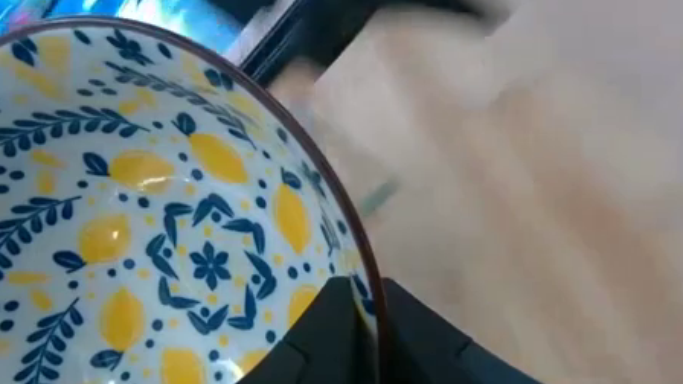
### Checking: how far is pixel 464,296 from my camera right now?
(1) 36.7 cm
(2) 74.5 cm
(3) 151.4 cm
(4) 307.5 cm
1

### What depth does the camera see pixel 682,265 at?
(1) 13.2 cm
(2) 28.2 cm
2

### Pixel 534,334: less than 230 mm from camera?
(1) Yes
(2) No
2

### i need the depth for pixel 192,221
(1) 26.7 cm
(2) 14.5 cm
2

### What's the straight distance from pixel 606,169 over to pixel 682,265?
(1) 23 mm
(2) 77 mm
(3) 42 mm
2

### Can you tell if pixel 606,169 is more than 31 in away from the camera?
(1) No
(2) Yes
1

